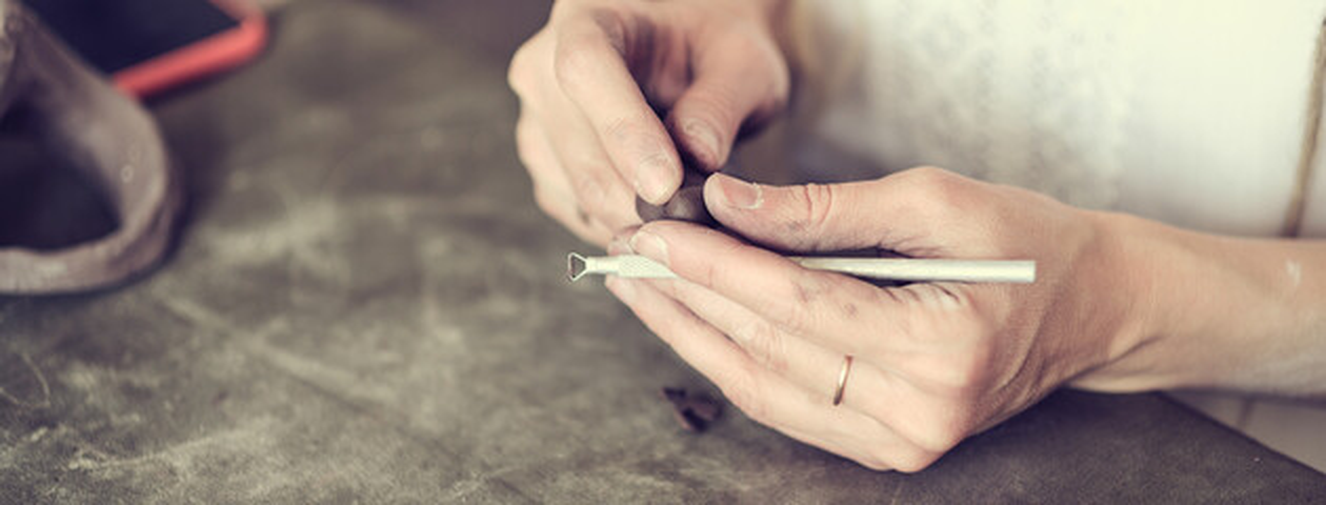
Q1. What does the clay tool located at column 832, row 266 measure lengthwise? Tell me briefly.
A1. Roughly 150 mm at its longest.

